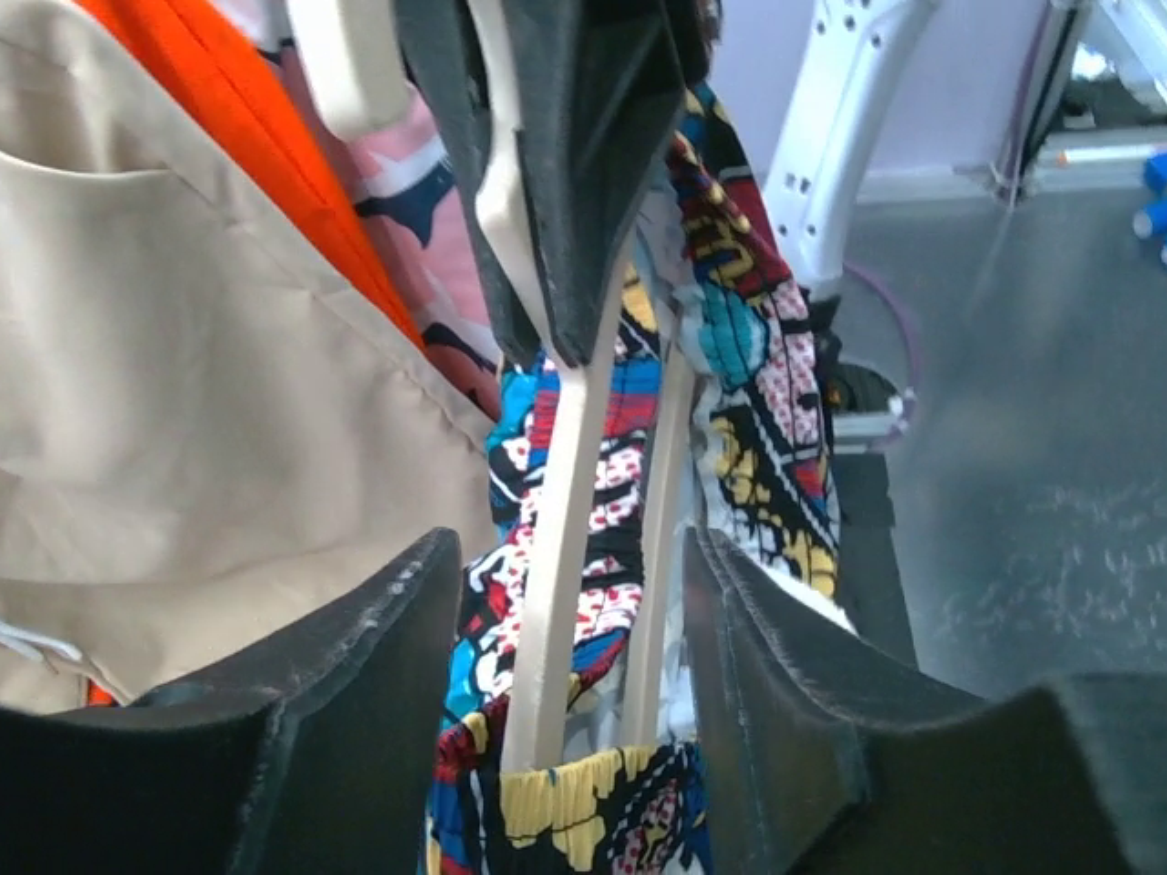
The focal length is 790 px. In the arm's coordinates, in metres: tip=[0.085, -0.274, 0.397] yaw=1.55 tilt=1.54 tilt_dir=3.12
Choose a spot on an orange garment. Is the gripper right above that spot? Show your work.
Orange garment: at (196, 55)
Where the gripper would land: (609, 660)
Gap right in the picture ≈ -0.164 m
Gap up in the picture ≈ 0.249 m
Picture right, in the arm's axes = (cos(yaw), sin(yaw)) = (cos(1.55), sin(1.55)) = (0.021, 1.000)
Picture up, in the arm's axes = (-sin(yaw), cos(yaw)) = (-1.000, 0.021)
Move = gap right × picture right + gap up × picture up = -0.164 × (0.021, 1.000) + 0.249 × (-1.000, 0.021) = (-0.252, -0.159) m
New position = tip + move = (0.085, -0.274) + (-0.252, -0.159) = (-0.167, -0.433) m
Distance to move = √((-0.252)² + (-0.159)²) = 0.298 m
Lined up (within 0.02 m)? 0.298 ≥ 0.02, so no
